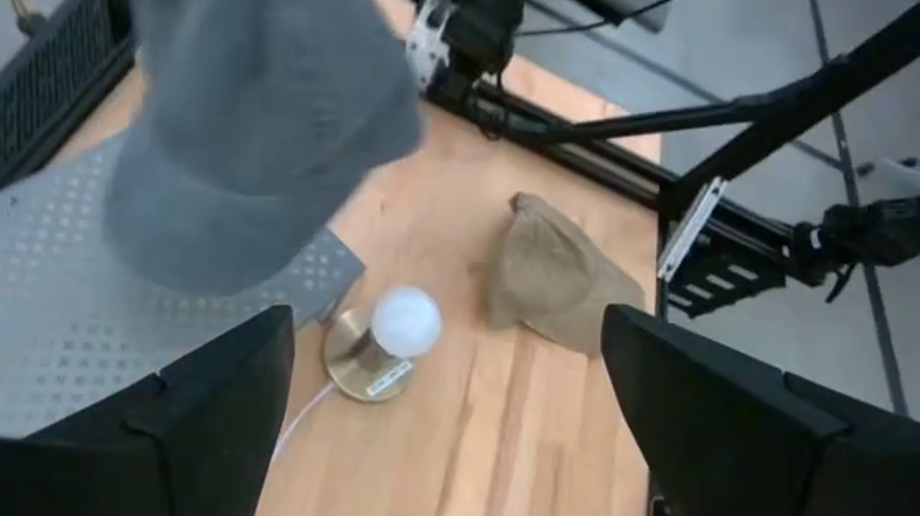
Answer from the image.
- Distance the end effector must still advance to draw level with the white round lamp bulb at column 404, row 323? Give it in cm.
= 28.4
